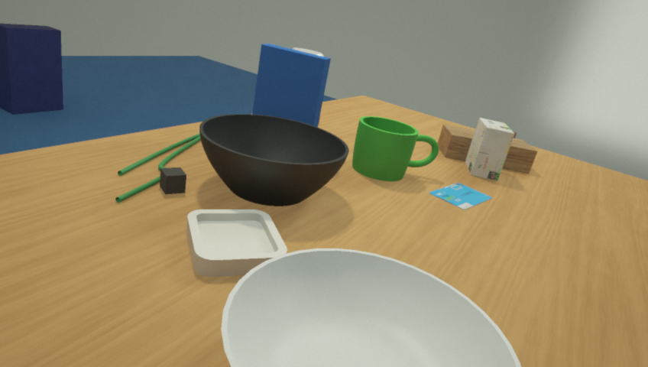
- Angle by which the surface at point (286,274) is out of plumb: 36°
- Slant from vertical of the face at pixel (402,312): 51°
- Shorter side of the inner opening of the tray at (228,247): 6.0 cm
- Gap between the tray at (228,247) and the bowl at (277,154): 2.5 cm
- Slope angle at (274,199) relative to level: 51°
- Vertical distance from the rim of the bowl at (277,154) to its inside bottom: 5.5 cm
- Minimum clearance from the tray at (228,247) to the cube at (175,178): 6.6 cm
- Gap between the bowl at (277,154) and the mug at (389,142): 7.0 cm
